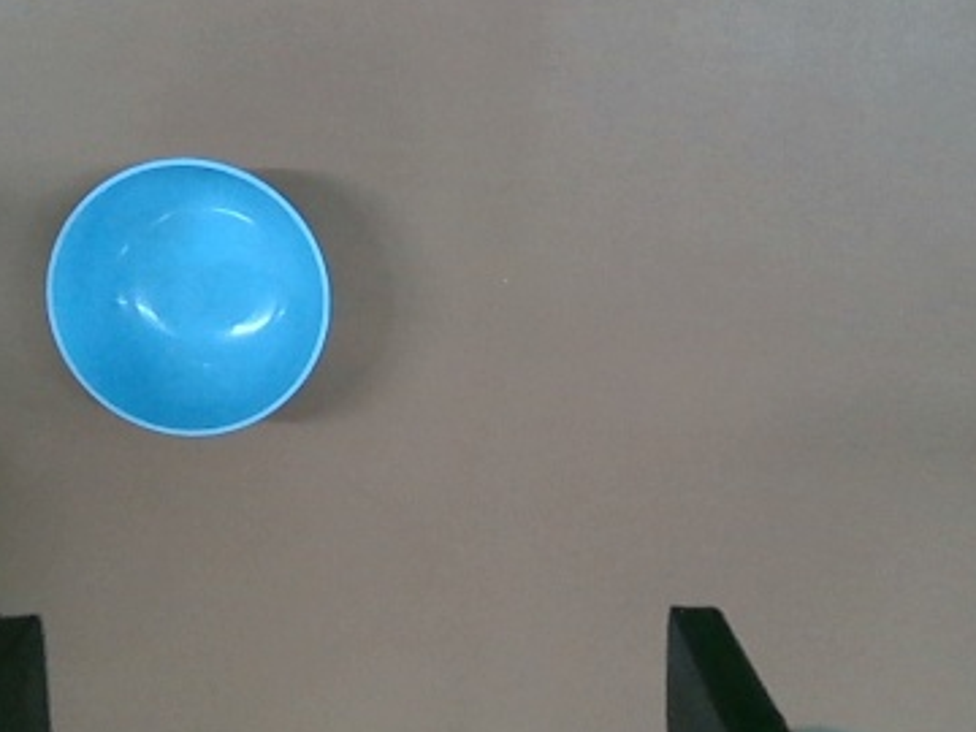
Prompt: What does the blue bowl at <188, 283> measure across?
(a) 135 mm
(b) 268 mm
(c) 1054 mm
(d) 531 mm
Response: (a)

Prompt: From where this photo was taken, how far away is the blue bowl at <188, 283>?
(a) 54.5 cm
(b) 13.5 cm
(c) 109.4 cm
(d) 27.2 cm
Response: (a)

